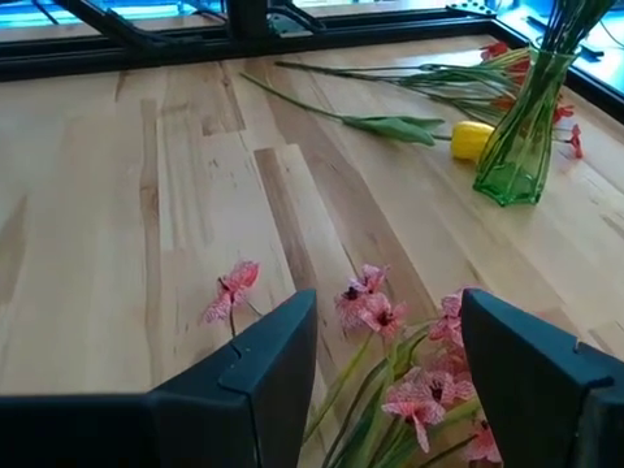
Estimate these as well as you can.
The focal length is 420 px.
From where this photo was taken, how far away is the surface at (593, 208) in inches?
13.6 inches.

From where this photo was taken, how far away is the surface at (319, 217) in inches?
13.7 inches.

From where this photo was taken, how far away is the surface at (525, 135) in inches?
12.8 inches.

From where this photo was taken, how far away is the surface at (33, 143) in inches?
17.2 inches.

